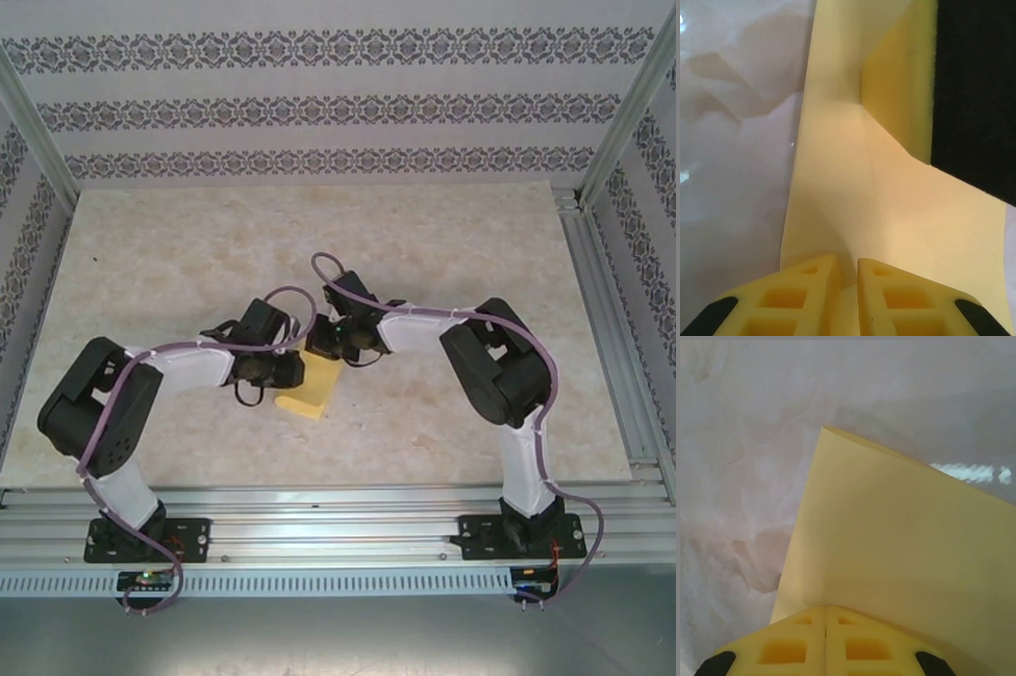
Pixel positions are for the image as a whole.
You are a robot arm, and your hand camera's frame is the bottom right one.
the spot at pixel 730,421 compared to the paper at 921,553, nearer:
The paper at 921,553
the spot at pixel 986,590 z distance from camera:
2.5 in
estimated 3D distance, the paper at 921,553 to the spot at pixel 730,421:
3.2 in
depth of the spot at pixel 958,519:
2.6 in
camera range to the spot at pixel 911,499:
2.7 in
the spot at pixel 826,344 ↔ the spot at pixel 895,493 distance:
1.7 in
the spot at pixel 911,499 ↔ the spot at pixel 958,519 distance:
0.4 in
